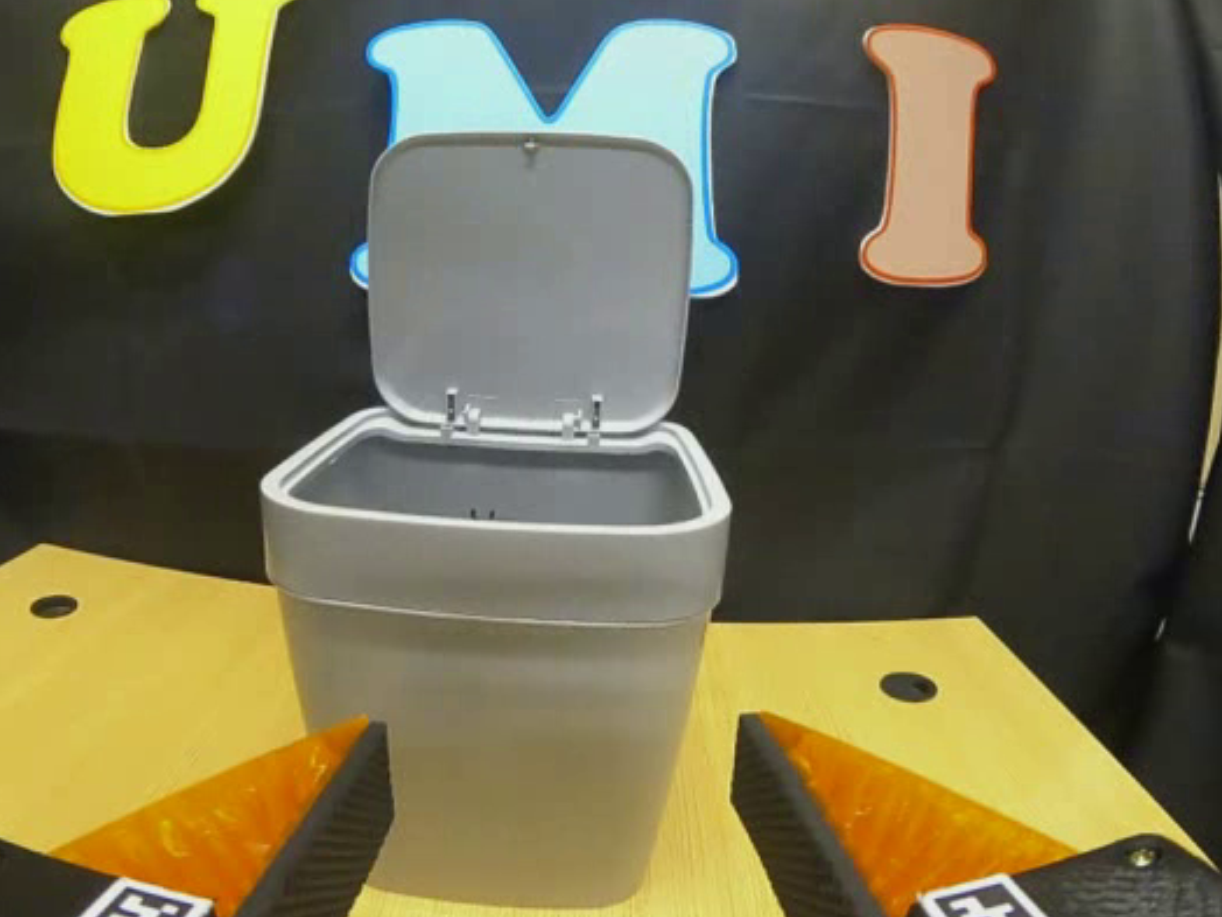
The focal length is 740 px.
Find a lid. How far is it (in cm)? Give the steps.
Position in the image: (528, 225)
Edge pixels: (369, 274), (686, 289)
Size in the image = √((686 - 369)² + (289 - 274)²) = 317 px
Physical size ≈ 19.0 cm
Depth = focal length · physical size / size in the image = 740 · 19.0 / 317 = 44.4 cm
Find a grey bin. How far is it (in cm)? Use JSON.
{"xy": [467, 645], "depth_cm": 27.8}
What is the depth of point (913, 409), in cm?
68.8
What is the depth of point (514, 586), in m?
0.267
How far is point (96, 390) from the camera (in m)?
0.686
